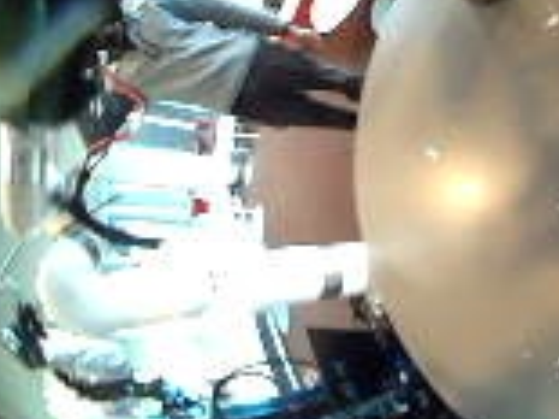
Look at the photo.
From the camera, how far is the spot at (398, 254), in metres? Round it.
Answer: 0.39 metres
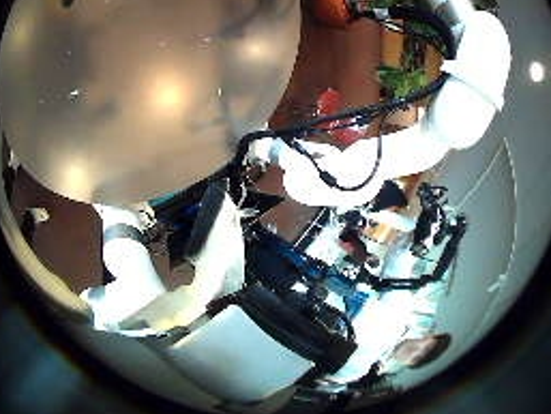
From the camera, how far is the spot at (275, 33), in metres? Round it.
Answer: 0.26 metres
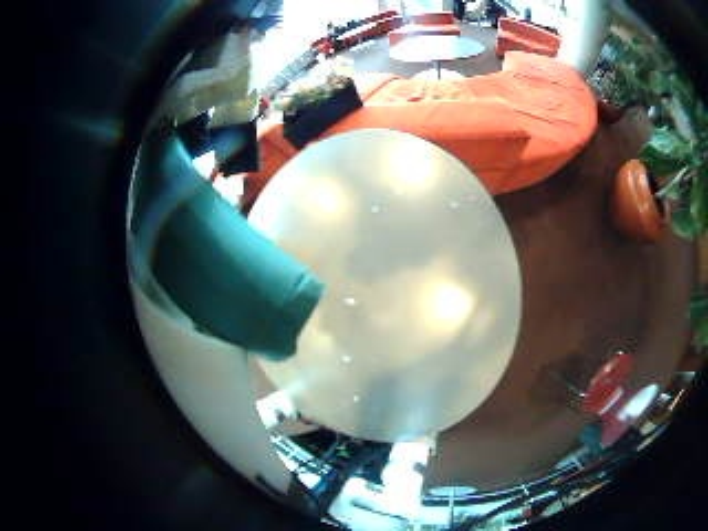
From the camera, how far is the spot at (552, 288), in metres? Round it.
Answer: 0.91 metres
